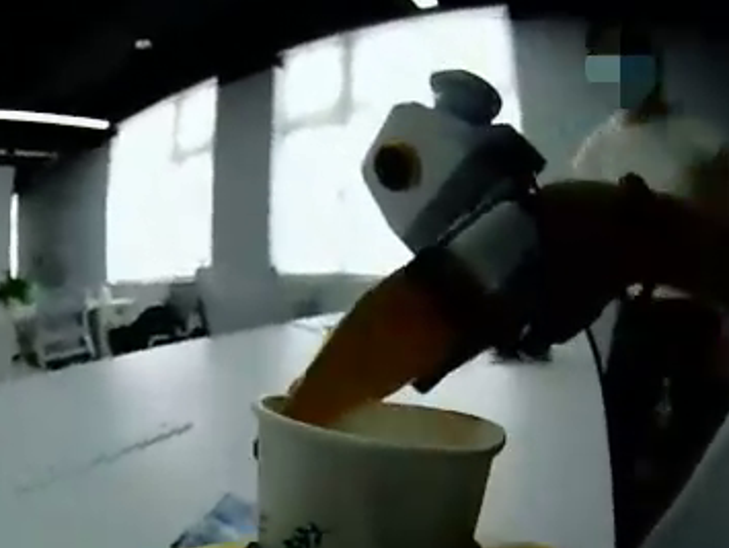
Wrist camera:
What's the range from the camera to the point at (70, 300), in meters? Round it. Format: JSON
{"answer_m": 2.81}
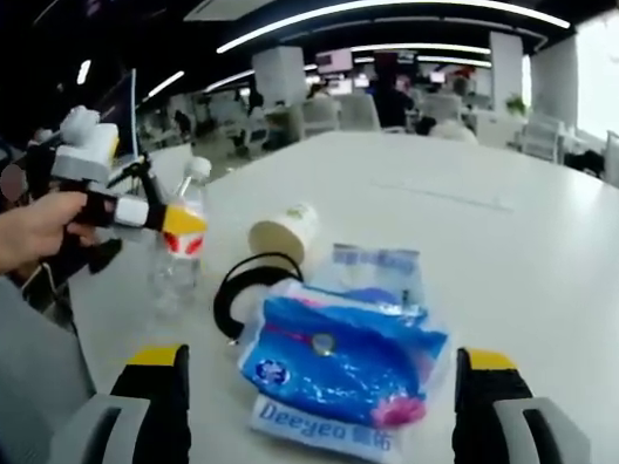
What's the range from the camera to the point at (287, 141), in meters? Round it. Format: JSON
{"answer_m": 3.57}
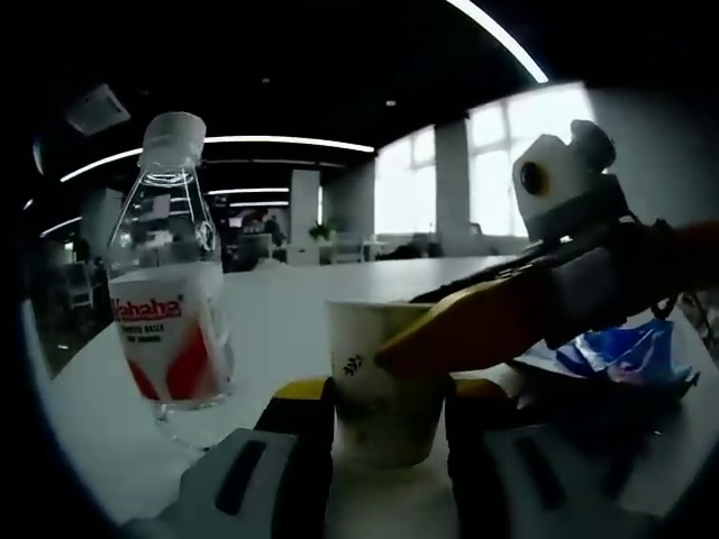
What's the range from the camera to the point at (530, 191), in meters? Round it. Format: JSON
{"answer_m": 0.13}
